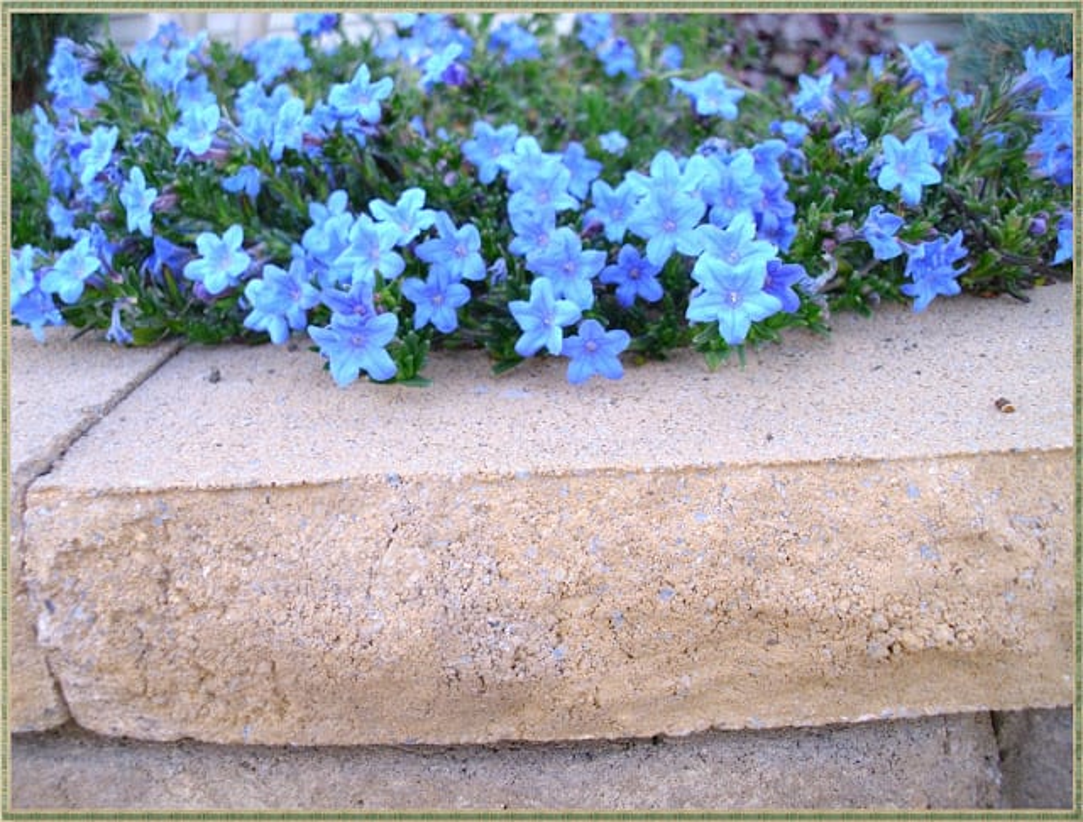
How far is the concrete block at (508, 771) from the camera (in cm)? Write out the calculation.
Edges: (12, 783), (998, 758)
True span: about 27.3 cm
Span in pixels = sqrt((998 - 12)^2 + (783 - 758)^2) = 986 px
Focal length: about 1650 px
Depth = focal length * true span / span in pixels = 1650 * 27.3 / 986 = 45.7 cm
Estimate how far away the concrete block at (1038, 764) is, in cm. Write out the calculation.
Edges: (1035, 709), (1035, 808)
True span: about 2.8 cm
Span in pixels = 808 - 709 = 99 px
Depth = focal length * true span / span in pixels = 1650 * 2.8 / 99 = 46.7 cm
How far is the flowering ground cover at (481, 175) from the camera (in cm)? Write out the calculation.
Edges: (13, 195), (1069, 195)
True span: about 32.3 cm
Span in pixels = 1069 - 13 = 1056 px
Depth = focal length * true span / span in pixels = 1650 * 32.3 / 1056 = 50.5 cm
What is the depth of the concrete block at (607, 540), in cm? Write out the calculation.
Edges: (19, 546), (1075, 500)
True span: about 27.5 cm
Span in pixels = sqrt((1075 - 19)^2 + (546 - 500)^2) = 1057 px
Depth = focal length * true span / span in pixels = 1650 * 27.5 / 1057 = 42.9 cm
